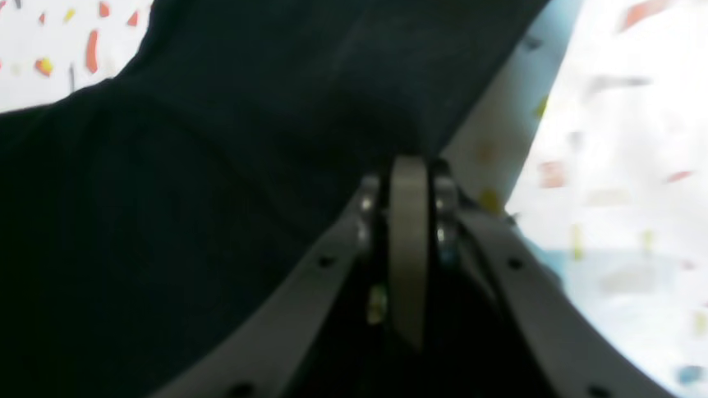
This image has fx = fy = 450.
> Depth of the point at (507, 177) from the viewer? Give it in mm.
Somewhere near 157mm.
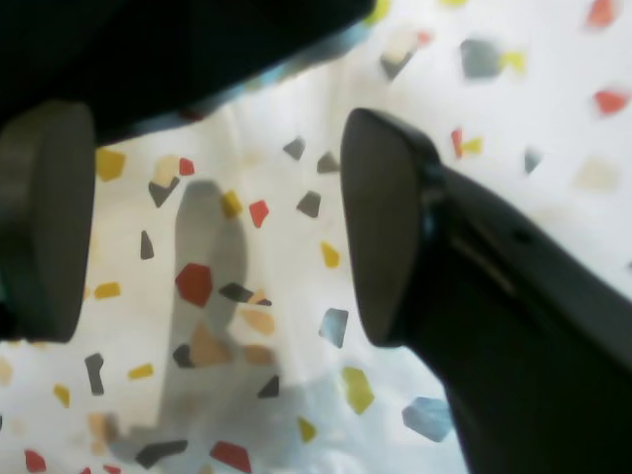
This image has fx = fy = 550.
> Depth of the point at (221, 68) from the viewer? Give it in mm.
Somewhere near 168mm.
